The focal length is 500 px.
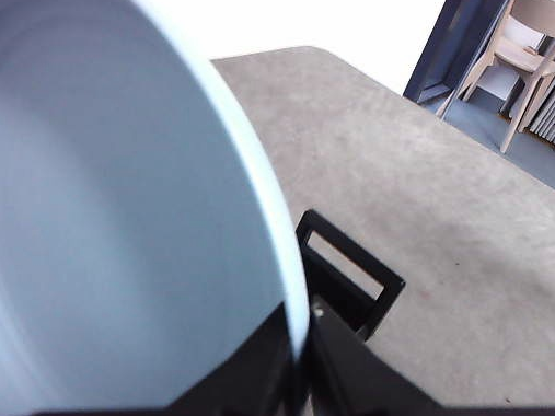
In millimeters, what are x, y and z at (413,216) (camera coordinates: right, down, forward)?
(187, 11, 676)

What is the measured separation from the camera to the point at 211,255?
0.15 meters

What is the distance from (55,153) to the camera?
0.574 feet

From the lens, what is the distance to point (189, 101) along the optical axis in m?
0.13

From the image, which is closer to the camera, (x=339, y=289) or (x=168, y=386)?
(x=168, y=386)

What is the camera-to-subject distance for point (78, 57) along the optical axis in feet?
0.50

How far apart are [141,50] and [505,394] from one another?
48.8 cm

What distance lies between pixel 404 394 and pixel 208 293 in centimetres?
8.3

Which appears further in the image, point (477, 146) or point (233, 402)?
point (477, 146)

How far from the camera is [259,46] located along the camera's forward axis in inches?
38.15

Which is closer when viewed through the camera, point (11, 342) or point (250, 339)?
point (250, 339)

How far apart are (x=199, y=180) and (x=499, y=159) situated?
2.875 ft

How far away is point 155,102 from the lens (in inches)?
5.53

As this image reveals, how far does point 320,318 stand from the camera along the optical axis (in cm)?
11.5

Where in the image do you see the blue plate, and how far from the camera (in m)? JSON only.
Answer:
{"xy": [85, 223], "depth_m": 0.177}

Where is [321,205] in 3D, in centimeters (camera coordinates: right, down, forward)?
(5.7, -0.4, 63.8)

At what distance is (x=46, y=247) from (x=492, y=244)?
0.62 metres

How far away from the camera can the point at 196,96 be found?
128 millimetres
